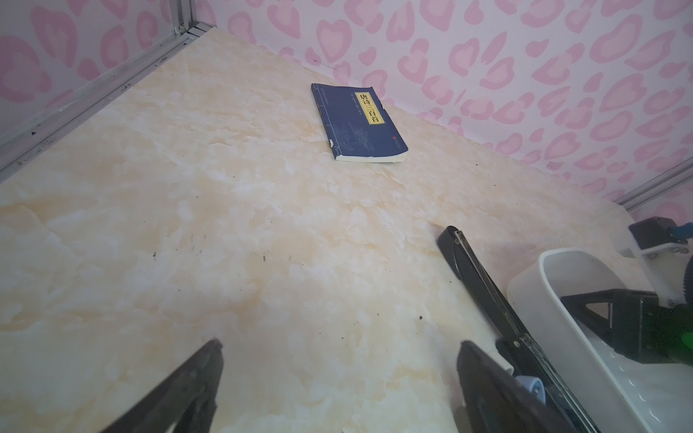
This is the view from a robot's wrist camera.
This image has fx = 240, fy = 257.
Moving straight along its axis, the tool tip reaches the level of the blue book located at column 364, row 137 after 36.3 centimeters.
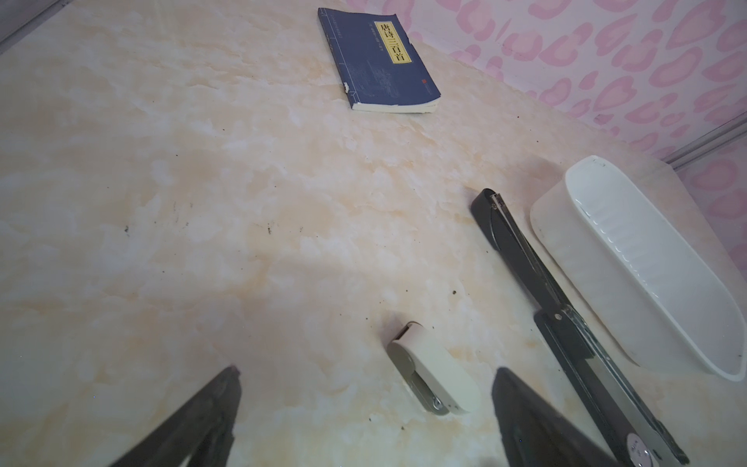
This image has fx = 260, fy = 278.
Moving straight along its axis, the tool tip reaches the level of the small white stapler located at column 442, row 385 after 5.3 centimeters.
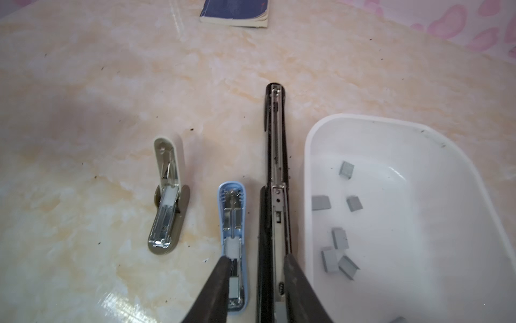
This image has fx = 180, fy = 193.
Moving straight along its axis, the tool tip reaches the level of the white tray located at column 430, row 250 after 6.7 centimeters.
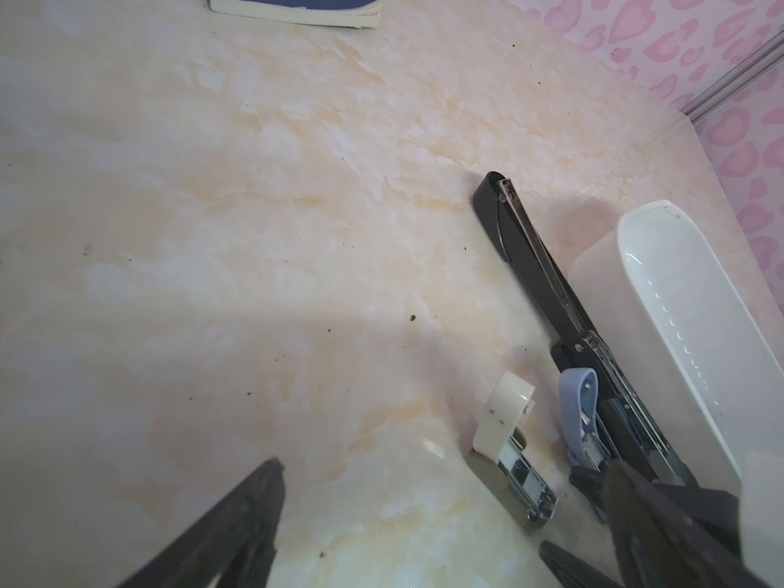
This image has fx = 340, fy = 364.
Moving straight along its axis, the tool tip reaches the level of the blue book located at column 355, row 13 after 27.6 centimeters.
